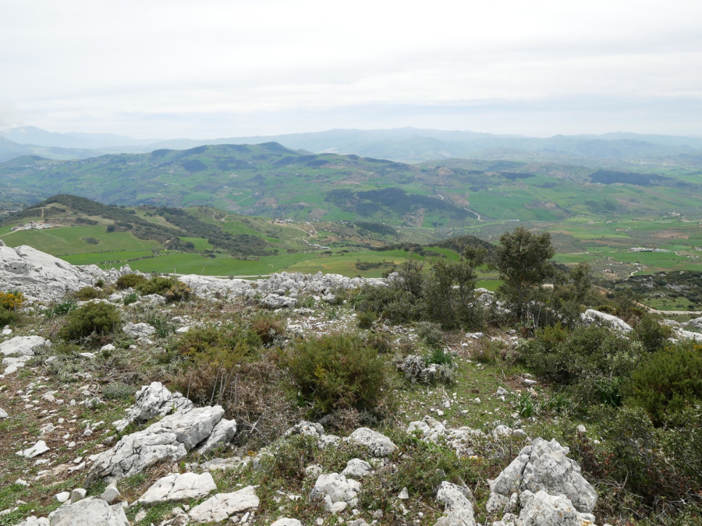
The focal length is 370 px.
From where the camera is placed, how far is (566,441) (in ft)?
22.2

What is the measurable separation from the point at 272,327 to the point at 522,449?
10463mm

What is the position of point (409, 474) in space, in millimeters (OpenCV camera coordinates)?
(1049, 3690, 6392)

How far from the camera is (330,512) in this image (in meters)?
5.95

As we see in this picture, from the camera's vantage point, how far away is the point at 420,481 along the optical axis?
6250mm

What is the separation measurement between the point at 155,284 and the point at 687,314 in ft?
208

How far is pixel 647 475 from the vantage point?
221 inches

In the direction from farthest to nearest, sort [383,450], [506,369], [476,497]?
1. [506,369]
2. [383,450]
3. [476,497]

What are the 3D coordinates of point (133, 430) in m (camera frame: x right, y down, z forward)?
(-4.61, 3.65, 8.67)

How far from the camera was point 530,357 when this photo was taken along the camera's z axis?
41.5ft

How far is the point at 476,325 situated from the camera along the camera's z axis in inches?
709

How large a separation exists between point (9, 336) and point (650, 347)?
79.0 ft

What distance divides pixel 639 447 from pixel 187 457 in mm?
8300

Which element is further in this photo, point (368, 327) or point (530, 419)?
point (368, 327)

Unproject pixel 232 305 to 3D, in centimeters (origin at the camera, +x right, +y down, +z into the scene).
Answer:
(-629, 239, 2123)

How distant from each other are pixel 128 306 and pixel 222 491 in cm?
1498

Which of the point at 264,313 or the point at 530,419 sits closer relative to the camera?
the point at 530,419

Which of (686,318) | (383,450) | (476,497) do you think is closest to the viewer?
(476,497)

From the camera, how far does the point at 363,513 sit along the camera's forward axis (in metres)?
5.87

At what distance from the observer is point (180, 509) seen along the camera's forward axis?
6.20 metres

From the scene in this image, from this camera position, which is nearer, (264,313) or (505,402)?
(505,402)

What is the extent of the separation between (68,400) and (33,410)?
64 cm

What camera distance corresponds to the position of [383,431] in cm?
868
